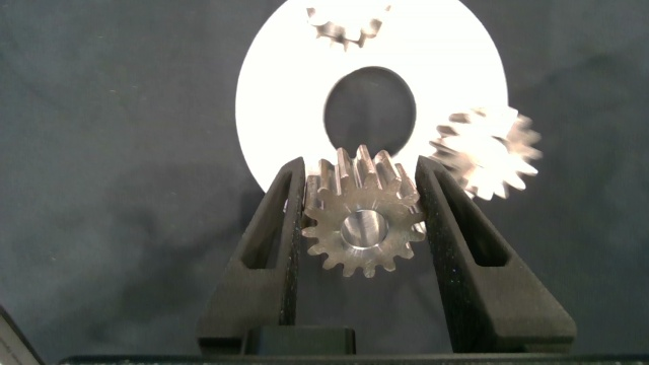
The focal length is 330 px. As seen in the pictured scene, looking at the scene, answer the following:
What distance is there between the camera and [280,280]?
73 millimetres

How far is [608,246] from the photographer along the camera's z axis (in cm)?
19.4

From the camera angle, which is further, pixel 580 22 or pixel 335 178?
pixel 580 22

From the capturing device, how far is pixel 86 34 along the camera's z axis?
17.7 centimetres

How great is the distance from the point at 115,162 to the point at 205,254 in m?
0.075

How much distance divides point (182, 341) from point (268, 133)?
0.146 meters

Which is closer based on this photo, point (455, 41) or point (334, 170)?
point (334, 170)

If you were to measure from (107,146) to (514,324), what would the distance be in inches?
8.28

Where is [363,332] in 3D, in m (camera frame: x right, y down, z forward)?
(0.022, 0.094, 0.206)

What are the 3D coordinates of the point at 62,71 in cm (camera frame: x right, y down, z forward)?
(-14.7, -6.2, 18.0)

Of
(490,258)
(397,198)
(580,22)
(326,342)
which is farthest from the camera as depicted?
(580,22)

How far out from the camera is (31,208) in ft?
0.642

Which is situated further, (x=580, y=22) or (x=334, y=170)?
(x=580, y=22)

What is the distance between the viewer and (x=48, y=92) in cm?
18.3

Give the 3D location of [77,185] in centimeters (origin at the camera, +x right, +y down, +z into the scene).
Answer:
(-14.8, 0.1, 19.2)

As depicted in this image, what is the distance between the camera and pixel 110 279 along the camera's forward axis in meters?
0.204

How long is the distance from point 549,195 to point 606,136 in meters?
0.044

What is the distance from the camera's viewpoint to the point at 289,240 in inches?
3.28

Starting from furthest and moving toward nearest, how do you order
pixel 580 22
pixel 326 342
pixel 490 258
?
pixel 580 22 → pixel 490 258 → pixel 326 342

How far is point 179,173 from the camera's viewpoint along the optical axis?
0.622 feet

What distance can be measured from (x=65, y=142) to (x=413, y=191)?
7.80 inches

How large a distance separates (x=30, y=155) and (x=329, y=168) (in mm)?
188

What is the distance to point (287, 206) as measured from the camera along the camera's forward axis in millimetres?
96
